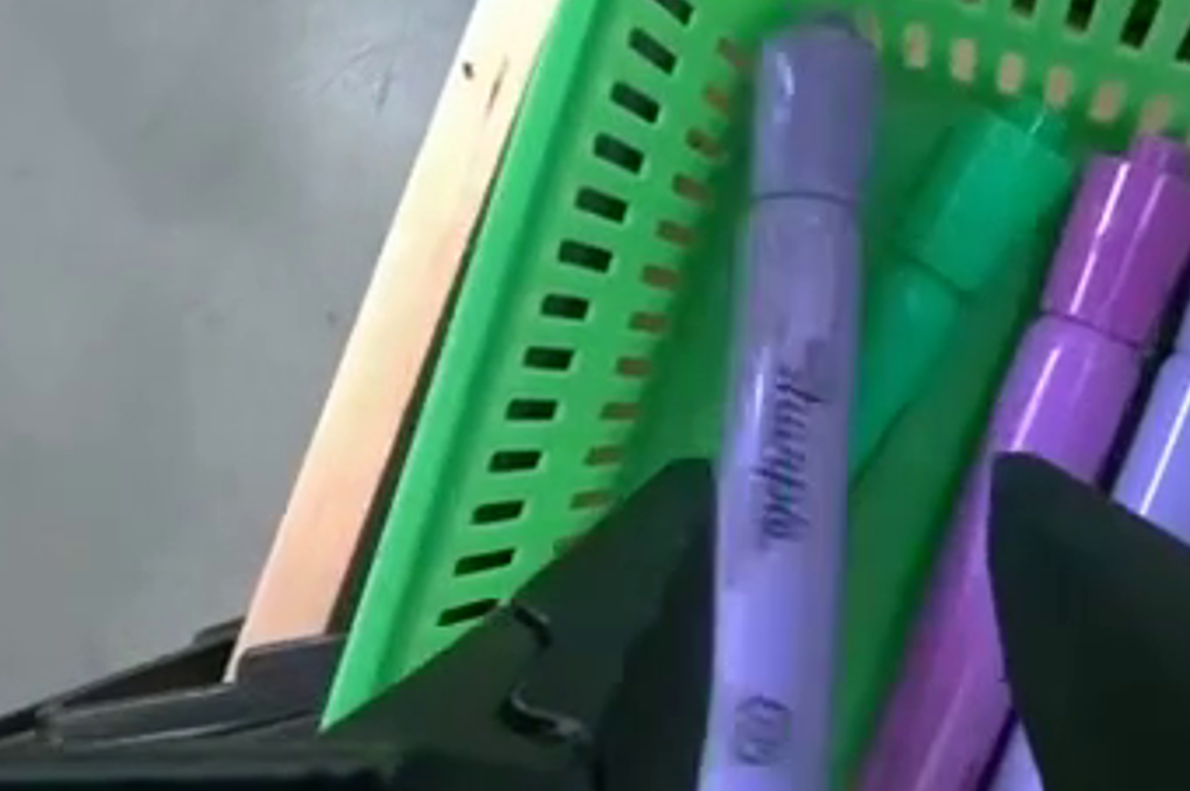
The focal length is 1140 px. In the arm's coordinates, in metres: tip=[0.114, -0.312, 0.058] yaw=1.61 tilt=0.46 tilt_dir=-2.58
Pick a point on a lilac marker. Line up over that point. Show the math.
Lilac marker: pixel (782, 432)
Spot straight below the gripper: (926, 440)
Gap right in the image ~ -0.018 m
Gap up in the image ~ 0.003 m
Image right, in the arm's axes = (cos(yaw), sin(yaw)) = (cos(1.61), sin(1.61)) = (-0.039, 0.999)
Image up, in the arm's axes = (-sin(yaw), cos(yaw)) = (-0.999, -0.039)
Move = gap right * image right + gap up * image up = -0.018 * (-0.039, 0.999) + 0.003 * (-0.999, -0.039) = (-0.002, -0.018) m
Target = tip + move = (0.114, -0.312) + (-0.002, -0.018) = (0.112, -0.330) m
Distance to move = sqrt((-0.002)**2 + (-0.018)**2) = 0.018 m
Lined up already (within 0.02 m)? 0.018 < 0.02, so yes
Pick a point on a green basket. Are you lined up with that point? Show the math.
Green basket: pixel (663, 61)
Spot straight below the gripper: (926, 440)
Gap right in the image ~ -0.034 m
Gap up in the image ~ 0.053 m
Image right, in the arm's axes = (cos(yaw), sin(yaw)) = (cos(1.61), sin(1.61)) = (-0.039, 0.999)
Image up, in the arm's axes = (-sin(yaw), cos(yaw)) = (-0.999, -0.039)
Move = gap right * image right + gap up * image up = -0.034 * (-0.039, 0.999) + 0.053 * (-0.999, -0.039) = (-0.052, -0.036) m
Target = tip + move = (0.114, -0.312) + (-0.052, -0.036) = (0.062, -0.348) m
Distance to move = sqrt((-0.052)**2 + (-0.036)**2) = 0.063 m
Lined up (within 0.02 m)? 0.063 >= 0.02, so no
